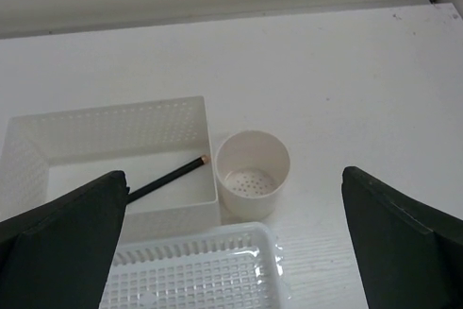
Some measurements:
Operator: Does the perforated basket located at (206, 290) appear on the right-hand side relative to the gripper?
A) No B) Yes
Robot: A) No
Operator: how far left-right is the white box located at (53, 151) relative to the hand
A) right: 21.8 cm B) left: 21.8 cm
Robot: B) left: 21.8 cm
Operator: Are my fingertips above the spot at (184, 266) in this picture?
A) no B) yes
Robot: B) yes
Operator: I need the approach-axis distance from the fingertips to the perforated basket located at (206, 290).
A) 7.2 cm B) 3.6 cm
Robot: B) 3.6 cm
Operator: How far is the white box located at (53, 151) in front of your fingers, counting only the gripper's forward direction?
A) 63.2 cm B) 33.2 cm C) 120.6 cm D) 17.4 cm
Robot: D) 17.4 cm
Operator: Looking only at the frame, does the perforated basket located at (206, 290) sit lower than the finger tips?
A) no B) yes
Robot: B) yes
